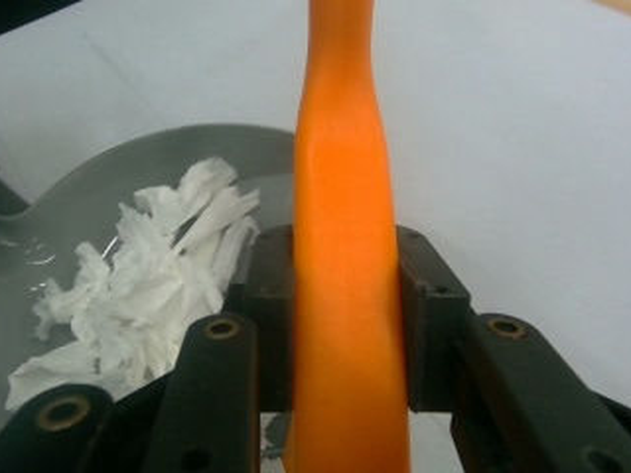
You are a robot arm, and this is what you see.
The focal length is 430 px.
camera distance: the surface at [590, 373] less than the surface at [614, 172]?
yes
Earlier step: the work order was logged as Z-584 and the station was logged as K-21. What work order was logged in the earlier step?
Z-584
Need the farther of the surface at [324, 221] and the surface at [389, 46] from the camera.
surface at [389, 46]
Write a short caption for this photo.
Gripper holding an orange handle
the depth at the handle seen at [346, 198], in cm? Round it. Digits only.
9
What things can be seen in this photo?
A black gripper, a long orange object, a grey dish or pan, crumpled white paper pieces and a white surface are in view.
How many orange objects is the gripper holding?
One
